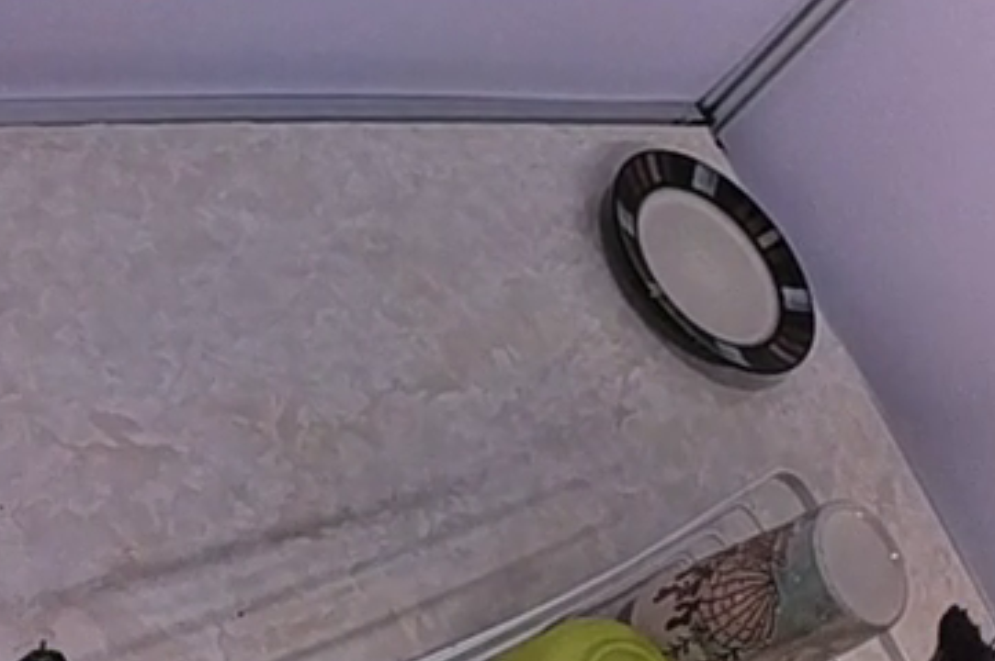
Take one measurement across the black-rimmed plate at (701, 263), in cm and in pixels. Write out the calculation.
Real size ≈ 21.9 cm
Edges: (615, 176), (801, 361)
Size in pixels = √((801 - 615)² + (361 - 176)²) = 262 px
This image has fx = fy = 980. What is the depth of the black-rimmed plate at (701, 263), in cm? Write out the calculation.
Depth = focal length × real size / size in pixels = 980 × 21.9 / 262 = 81.9 cm
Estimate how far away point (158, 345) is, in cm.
50.6
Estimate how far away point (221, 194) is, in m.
0.593
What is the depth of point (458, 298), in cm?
65.0
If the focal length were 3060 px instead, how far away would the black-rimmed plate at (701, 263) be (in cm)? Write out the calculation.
Depth = focal length × real size / size in pixels = 3060 × 21.9 / 262 = 255.8 cm
